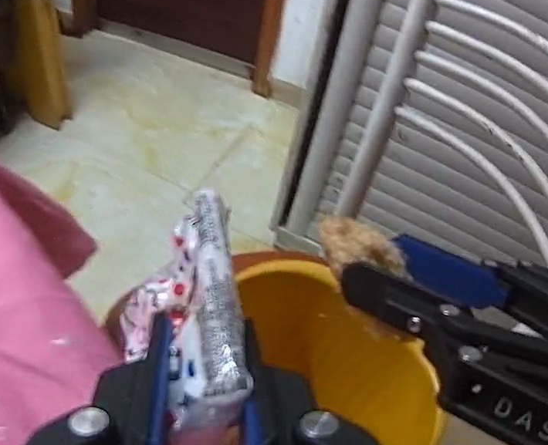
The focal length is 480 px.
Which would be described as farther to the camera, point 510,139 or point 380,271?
point 510,139

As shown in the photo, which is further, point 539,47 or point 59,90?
point 59,90

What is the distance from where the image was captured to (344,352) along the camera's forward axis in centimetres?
43.0

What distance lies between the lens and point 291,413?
0.278 ft

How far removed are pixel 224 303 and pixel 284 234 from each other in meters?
1.05

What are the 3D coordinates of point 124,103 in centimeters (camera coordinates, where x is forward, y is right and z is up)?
(152.2, -49.8, 40.6)

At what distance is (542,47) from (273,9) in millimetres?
1208

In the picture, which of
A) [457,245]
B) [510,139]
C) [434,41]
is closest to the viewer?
[510,139]

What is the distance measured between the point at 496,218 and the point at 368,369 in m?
0.60

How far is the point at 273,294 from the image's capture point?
407 mm

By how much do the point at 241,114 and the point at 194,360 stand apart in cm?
154.6

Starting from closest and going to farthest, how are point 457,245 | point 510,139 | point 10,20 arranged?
point 510,139
point 457,245
point 10,20

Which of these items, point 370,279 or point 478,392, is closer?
point 478,392

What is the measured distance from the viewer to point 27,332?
201 mm

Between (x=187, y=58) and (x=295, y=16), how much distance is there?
51.6 centimetres

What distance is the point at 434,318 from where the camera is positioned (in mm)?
156

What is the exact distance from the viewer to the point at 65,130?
1388 millimetres

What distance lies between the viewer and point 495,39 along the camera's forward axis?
25.08 inches

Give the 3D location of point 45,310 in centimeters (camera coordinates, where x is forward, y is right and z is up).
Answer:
(21.2, -11.1, -4.4)

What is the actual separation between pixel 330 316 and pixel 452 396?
29.6 centimetres

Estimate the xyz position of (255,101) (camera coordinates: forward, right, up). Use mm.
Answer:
(1649, -61, 428)

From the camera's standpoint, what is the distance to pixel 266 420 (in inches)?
3.13

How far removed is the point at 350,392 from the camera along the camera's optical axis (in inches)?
17.79
